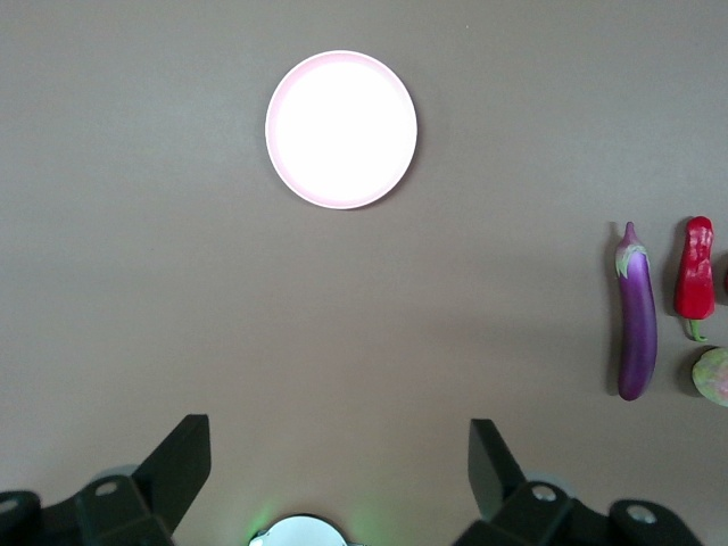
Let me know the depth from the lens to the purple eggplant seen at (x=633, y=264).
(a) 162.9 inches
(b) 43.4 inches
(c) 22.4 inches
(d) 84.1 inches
(c)
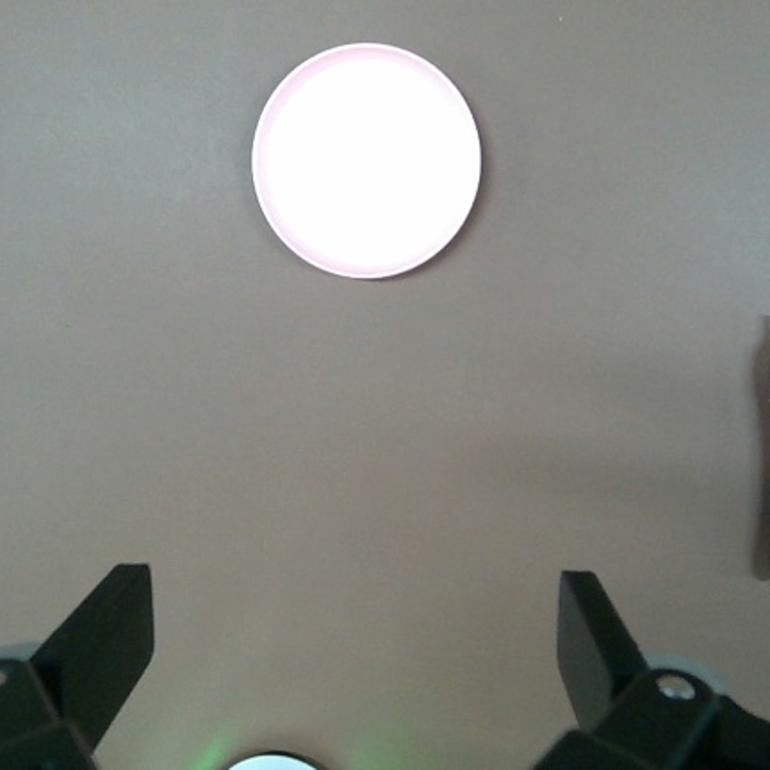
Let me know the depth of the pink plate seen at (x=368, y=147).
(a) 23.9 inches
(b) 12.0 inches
(a)
